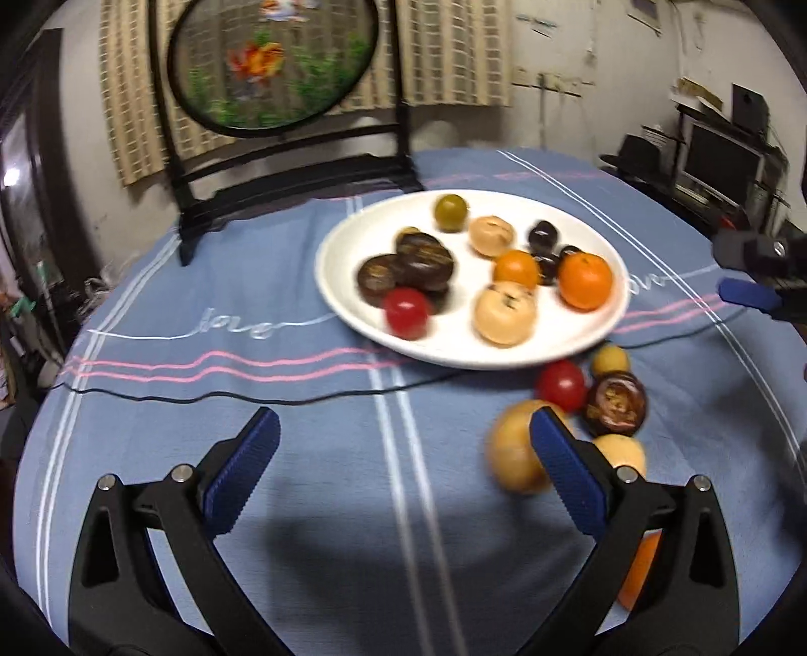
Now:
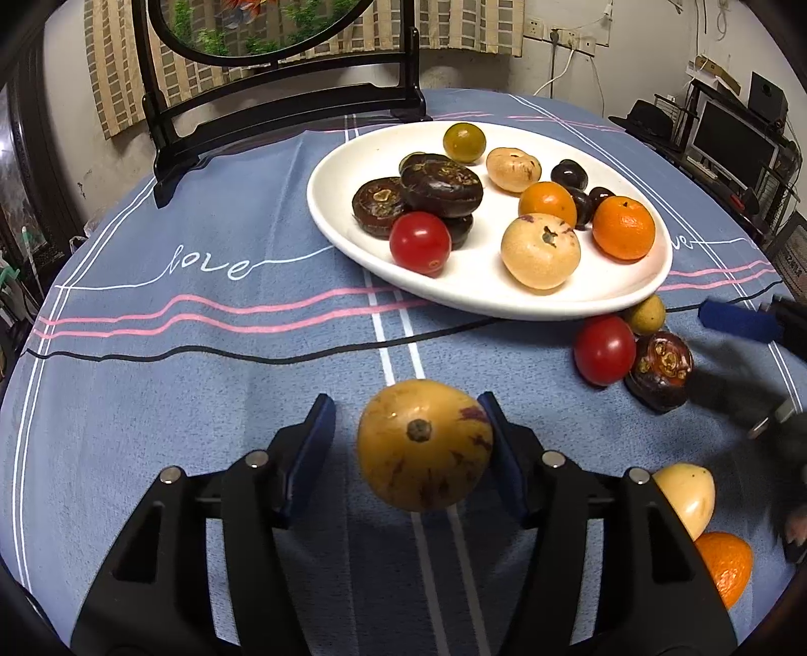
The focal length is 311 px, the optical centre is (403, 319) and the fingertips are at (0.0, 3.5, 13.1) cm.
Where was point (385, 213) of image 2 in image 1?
[379, 286]
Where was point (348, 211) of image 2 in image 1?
[350, 283]
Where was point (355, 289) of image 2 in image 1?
[357, 349]
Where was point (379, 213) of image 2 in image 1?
[375, 286]
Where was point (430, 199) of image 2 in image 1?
[413, 277]
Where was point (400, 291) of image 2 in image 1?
[392, 351]
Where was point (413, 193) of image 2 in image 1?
[399, 271]
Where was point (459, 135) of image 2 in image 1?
[445, 207]
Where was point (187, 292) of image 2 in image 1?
[218, 349]
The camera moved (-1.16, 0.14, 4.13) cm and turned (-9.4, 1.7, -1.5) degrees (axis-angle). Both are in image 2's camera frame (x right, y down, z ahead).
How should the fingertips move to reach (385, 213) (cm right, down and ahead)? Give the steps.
In image 1: (379, 286)
Lens distortion: too large to triangulate
Depth ≈ 16.8 cm
Right of the camera ≈ -1.0 cm
Down from the camera ≈ -6.0 cm
Offset = (right, down, depth) - fingertips = (-1.0, -6.0, 16.8) - (0.0, 3.5, 13.1) = (-1.0, -9.5, 3.7) cm
Would closing now pinch that exact spot? no
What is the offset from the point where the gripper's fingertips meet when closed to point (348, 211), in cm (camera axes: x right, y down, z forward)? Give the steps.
In image 1: (350, 283)
Lens distortion: too large to triangulate
Depth ≈ 19.1 cm
Right of the camera ≈ -3.5 cm
Down from the camera ≈ -7.1 cm
Offset = (right, down, depth) - fingertips = (-3.5, -7.1, 19.1) - (0.0, 3.5, 13.1) = (-3.5, -10.6, 6.0) cm
Would closing now pinch that exact spot? no
